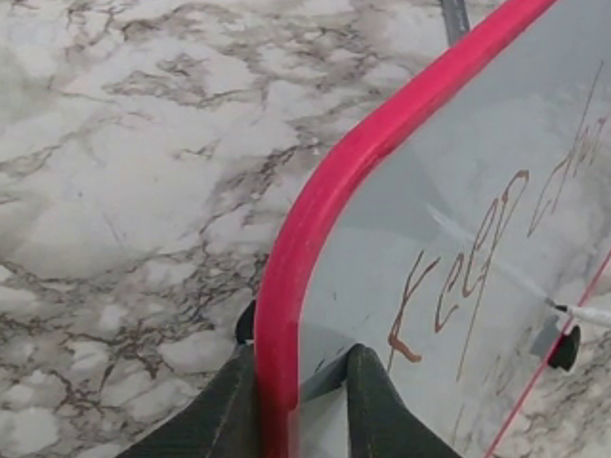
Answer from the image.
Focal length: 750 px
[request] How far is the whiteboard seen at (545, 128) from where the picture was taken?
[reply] 8.0 inches.
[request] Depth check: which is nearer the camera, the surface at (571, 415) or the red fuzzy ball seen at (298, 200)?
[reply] No red fuzzy ball in this image.
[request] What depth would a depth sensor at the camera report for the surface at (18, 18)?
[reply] 18.1 inches.
